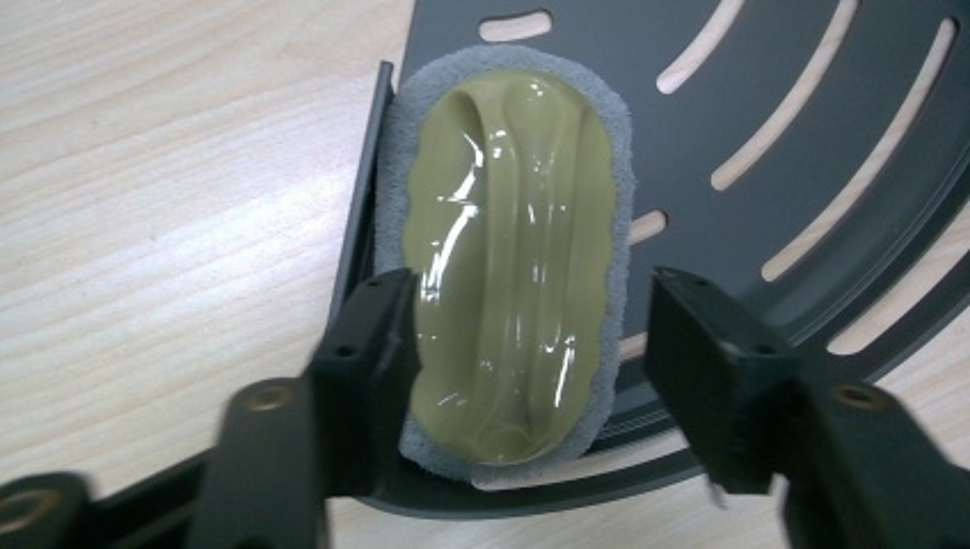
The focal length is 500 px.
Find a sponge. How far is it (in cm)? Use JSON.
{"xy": [515, 264], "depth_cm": 13.6}
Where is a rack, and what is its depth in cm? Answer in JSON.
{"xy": [801, 147], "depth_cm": 18.4}
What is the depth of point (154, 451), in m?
0.17
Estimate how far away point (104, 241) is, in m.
0.17
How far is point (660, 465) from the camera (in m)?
0.16
